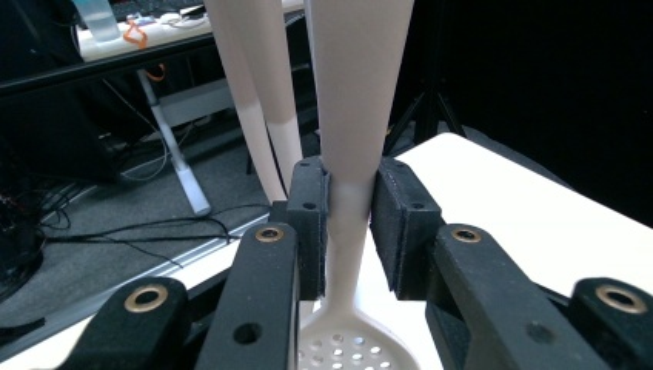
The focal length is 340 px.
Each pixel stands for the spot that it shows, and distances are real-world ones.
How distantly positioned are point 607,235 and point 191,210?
143.8cm

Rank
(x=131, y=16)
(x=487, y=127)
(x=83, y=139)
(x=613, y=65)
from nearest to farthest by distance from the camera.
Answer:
(x=613, y=65) → (x=131, y=16) → (x=83, y=139) → (x=487, y=127)

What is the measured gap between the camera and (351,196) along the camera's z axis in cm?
10.2

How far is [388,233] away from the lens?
0.09 m

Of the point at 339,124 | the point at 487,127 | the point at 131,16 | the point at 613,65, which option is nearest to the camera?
the point at 339,124

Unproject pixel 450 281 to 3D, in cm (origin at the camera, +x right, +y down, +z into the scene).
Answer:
(2.6, 2.0, 6.9)

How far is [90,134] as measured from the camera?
1348 millimetres

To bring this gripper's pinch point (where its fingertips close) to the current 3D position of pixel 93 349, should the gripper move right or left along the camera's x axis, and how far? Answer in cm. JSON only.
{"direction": "left", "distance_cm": 4.5}

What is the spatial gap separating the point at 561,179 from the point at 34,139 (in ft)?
7.43

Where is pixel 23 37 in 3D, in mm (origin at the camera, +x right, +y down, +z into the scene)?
(-963, -470, 1061)

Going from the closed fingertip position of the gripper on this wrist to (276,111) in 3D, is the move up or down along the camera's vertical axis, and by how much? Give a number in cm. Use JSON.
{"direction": "up", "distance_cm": 3.9}

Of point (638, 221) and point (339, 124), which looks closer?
point (339, 124)

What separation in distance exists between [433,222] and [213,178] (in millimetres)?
1697

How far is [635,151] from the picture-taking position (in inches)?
43.55

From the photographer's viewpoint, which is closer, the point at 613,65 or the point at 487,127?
the point at 613,65

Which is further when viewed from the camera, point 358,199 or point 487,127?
point 487,127

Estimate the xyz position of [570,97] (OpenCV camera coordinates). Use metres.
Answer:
(0.882, -0.315, 1.196)

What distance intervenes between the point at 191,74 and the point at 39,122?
0.65 metres

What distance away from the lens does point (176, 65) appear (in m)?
1.51

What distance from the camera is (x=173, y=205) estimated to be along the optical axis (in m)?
1.53

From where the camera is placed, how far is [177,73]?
152.7 cm

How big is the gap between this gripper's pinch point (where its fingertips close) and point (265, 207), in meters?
1.40

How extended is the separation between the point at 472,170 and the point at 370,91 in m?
0.56

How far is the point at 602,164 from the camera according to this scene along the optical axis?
120.9cm

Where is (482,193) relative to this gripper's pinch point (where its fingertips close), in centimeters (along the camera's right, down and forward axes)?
(24.3, 1.1, 42.7)

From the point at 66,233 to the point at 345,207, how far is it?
1762 mm

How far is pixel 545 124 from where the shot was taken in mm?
1323
